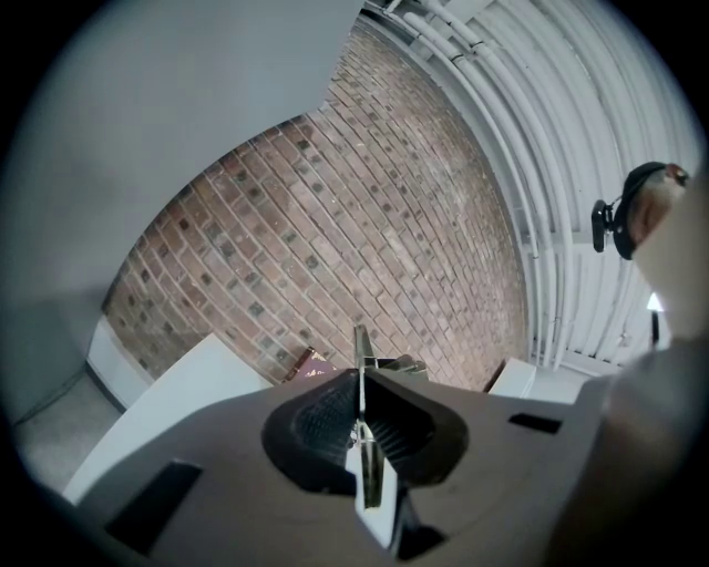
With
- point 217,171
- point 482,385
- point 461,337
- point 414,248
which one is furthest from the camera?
point 482,385

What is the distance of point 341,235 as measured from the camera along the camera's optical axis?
0.554 meters

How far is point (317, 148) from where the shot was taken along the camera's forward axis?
1.592 ft

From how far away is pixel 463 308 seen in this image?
82.8 cm

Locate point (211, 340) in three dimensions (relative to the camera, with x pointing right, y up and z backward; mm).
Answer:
(-443, -171, -403)

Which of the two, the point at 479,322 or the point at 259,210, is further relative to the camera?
the point at 479,322

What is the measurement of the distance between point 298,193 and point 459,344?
1.087 meters

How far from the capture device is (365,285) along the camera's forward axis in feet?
1.983

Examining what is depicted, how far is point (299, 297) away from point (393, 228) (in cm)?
43.0

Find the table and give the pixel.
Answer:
(166, 410)

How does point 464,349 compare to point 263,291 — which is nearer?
point 263,291

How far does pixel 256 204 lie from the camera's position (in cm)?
44.7

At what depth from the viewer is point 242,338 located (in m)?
0.472

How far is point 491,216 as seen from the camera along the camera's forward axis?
0.867 meters

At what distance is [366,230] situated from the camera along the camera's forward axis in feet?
1.911

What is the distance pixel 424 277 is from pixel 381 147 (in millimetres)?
579

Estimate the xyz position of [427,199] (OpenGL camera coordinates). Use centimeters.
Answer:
(31.8, 38.0, -66.6)

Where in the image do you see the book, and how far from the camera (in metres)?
[312,362], 0.507 metres

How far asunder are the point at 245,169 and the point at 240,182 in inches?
1.78
